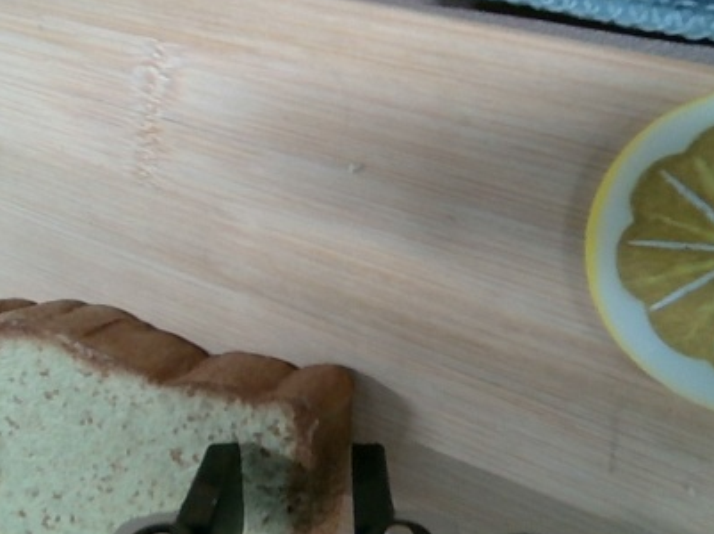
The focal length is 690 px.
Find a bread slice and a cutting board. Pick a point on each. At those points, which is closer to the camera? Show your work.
Bread slice: at (70, 417), depth: about 18.1 cm
Cutting board: at (298, 177), depth: about 15.7 cm
Depths: 15.7 < 18.1
Answer: cutting board
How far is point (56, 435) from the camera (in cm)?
18.5
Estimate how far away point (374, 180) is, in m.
0.149
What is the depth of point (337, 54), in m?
0.147
